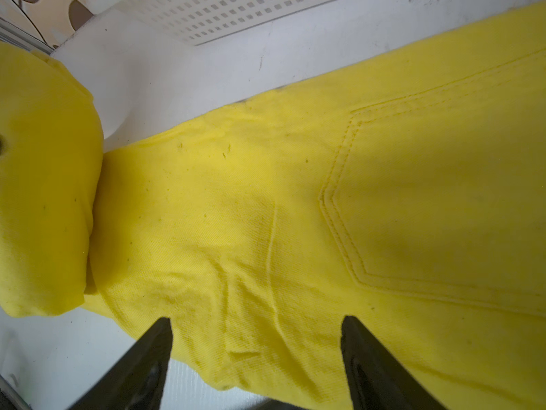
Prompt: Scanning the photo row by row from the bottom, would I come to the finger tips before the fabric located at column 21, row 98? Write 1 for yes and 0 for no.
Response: 1.

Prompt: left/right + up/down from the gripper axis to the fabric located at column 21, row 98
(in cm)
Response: You'd move 21.3 centimeters to the left and 7.3 centimeters up.

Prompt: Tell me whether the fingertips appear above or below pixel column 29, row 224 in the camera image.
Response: In the camera image, the fingertips are below pixel column 29, row 224.

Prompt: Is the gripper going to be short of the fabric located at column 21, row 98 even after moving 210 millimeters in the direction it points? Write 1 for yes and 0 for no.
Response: 0

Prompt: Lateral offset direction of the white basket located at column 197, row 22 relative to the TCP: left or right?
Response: Left, as far as I can tell.

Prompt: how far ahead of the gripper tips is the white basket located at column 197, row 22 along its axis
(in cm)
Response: Roughly 23.3 centimeters ahead of the tips.

